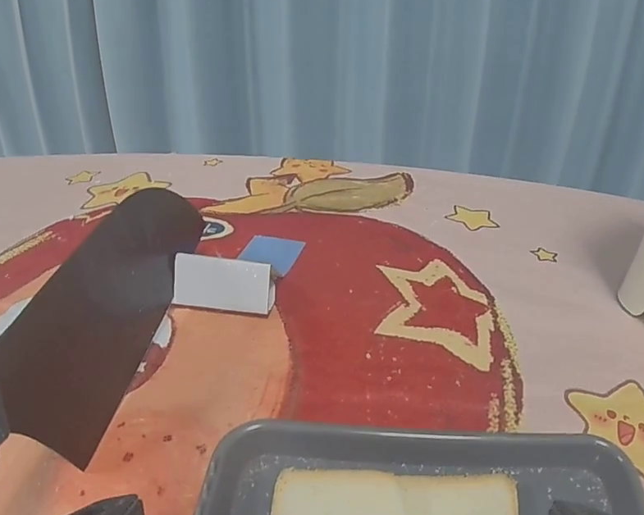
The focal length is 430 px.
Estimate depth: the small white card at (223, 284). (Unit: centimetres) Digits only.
22.4
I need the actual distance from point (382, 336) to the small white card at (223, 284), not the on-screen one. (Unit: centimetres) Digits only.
8.8
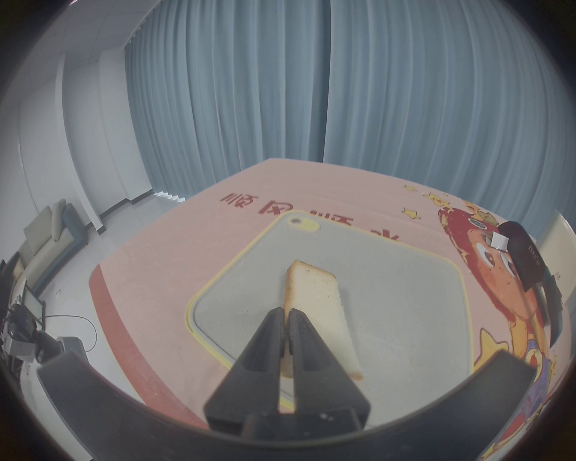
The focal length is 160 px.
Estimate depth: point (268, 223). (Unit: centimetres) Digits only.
21.9
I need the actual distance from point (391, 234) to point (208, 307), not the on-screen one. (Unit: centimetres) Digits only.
23.7
